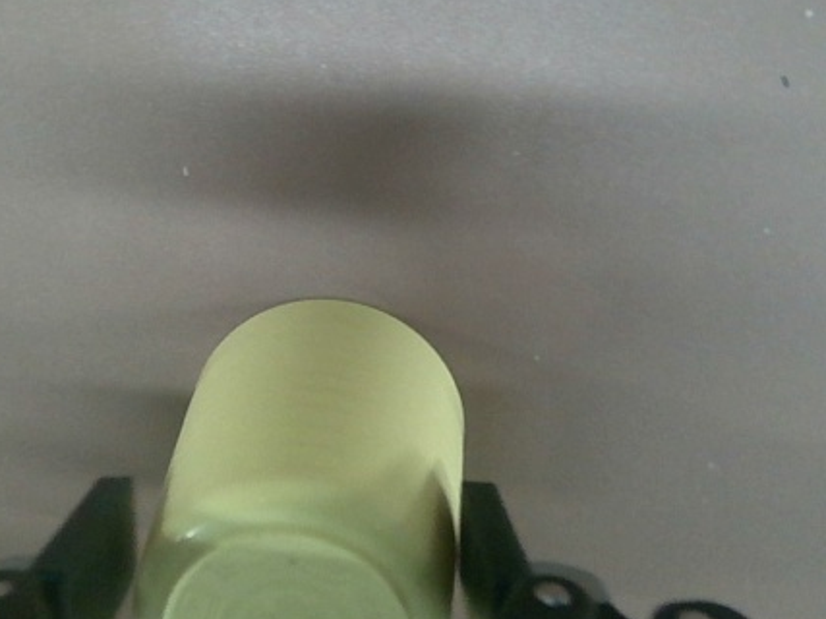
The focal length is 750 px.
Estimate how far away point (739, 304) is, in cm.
19.6
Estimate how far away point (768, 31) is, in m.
0.18
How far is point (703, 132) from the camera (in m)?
0.19
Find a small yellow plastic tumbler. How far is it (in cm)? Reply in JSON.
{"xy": [296, 573], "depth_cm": 12.3}
